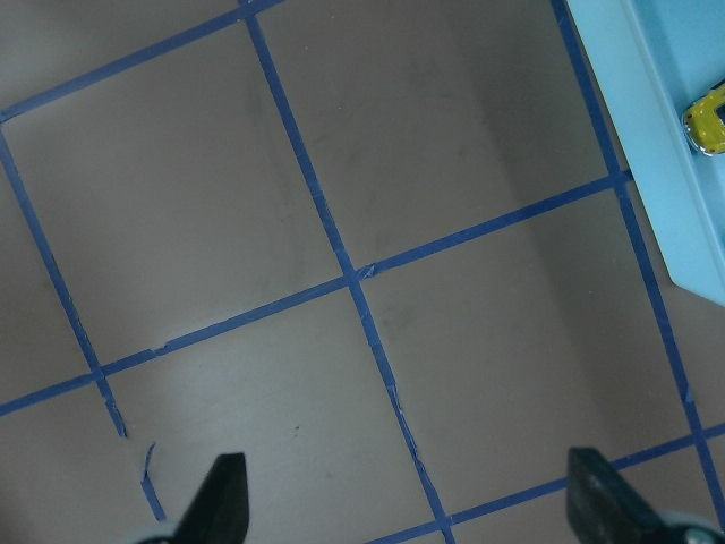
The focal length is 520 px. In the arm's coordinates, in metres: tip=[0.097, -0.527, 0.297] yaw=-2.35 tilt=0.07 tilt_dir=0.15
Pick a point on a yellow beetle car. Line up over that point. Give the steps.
Yellow beetle car: at (704, 119)
Where the gripper would land: (398, 320)
Offset right in the image ≈ 0.238 m
Offset up in the image ≈ 0.159 m
Image right, in the arm's axes = (cos(yaw), sin(yaw)) = (cos(-2.35), sin(-2.35)) = (-0.703, -0.711)
Image up, in the arm's axes = (-sin(yaw), cos(yaw)) = (0.711, -0.703)
Move = offset right · image right + offset up · image up = 0.238 · (-0.703, -0.711) + 0.159 · (0.711, -0.703) = (-0.054, -0.281) m
New position = tip + move = (0.097, -0.527) + (-0.054, -0.281) = (0.043, -0.808) m
Length of the move = √((-0.054)² + (-0.281)²) = 0.286 m
Lined up before the move (within 0.02 m)? 0.286 ≥ 0.02, so no
